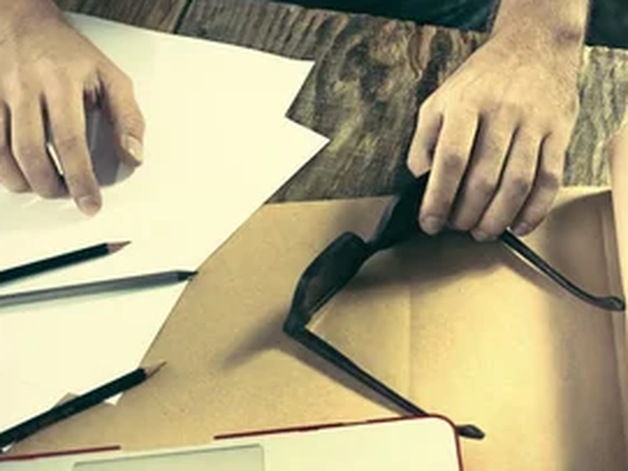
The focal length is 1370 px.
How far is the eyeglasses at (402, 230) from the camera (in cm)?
96.8
